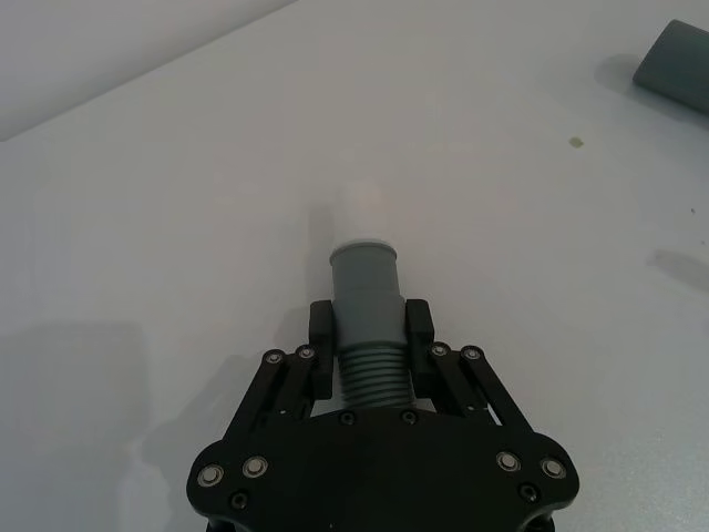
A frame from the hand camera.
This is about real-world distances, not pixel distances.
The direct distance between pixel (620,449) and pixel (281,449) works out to 4.8 in.
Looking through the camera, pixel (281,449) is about 3.9 in away.
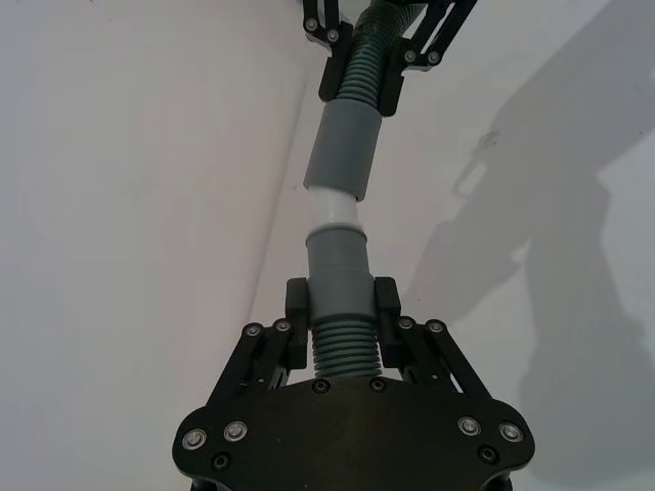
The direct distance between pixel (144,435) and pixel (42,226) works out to 9.5 in.
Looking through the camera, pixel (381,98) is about 7.2 in away.
